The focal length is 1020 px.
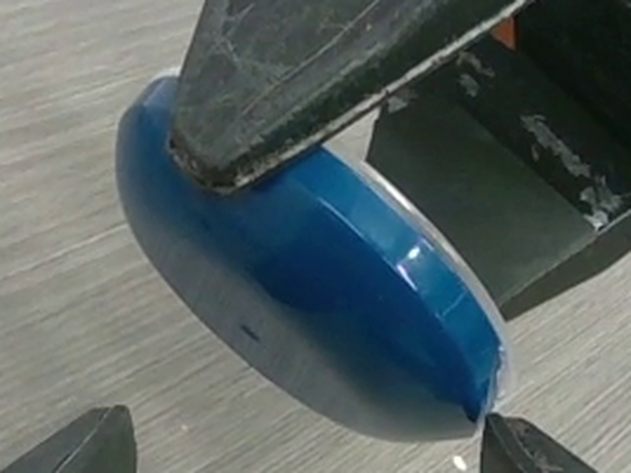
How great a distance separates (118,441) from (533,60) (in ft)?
0.423

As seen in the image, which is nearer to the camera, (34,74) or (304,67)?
(304,67)

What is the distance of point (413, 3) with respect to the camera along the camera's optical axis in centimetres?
12.4

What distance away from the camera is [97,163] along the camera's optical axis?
0.394 m

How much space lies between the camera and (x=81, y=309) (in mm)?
345

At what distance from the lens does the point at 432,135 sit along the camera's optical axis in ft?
0.704

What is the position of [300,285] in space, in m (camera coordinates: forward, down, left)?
(0.131, 0.007, 0.002)

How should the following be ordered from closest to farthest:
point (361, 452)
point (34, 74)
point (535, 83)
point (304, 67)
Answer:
point (304, 67)
point (535, 83)
point (361, 452)
point (34, 74)

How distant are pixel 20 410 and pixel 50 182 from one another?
3.99 inches

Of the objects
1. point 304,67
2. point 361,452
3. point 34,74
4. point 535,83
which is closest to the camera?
point 304,67

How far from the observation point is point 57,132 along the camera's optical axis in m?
0.400

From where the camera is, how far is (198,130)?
12.5 centimetres

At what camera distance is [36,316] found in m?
0.337

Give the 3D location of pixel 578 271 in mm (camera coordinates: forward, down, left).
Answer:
(207, 7, -53)

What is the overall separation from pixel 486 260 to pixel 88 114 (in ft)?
0.830

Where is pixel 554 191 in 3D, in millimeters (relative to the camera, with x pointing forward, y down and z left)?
(205, -9, -48)

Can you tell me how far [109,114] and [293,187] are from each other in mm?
301

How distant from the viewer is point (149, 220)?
0.146 m

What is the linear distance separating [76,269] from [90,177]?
4.6 centimetres

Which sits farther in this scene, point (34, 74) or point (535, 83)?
point (34, 74)

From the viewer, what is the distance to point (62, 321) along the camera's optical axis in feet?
1.113

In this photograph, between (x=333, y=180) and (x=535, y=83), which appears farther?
(x=535, y=83)

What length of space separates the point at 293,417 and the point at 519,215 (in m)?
0.160
